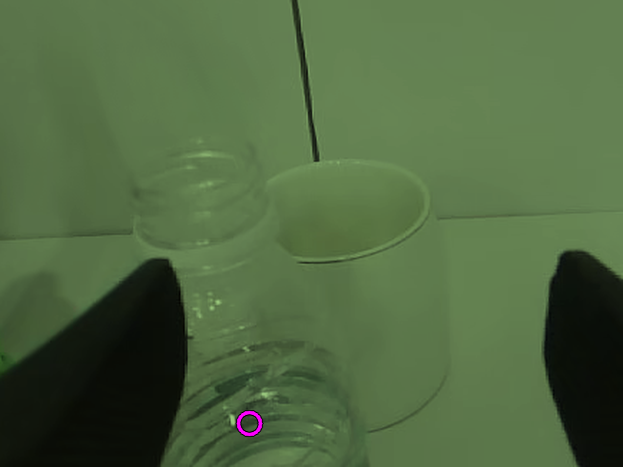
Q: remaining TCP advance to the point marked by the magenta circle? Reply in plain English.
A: Ignoring sideways offset, the point marked by the magenta circle is ahead of the fingertips along the tool axis by 1.0 in.
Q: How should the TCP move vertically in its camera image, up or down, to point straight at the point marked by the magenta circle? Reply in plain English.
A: Per the wrist feed, pointing the jaws at the point marked by the magenta circle needs a move down.
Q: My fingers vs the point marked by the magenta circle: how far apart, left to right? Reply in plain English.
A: With respect to the gripper tips, the lateral displacement of the point marked by the magenta circle is 1.1 in to the left.
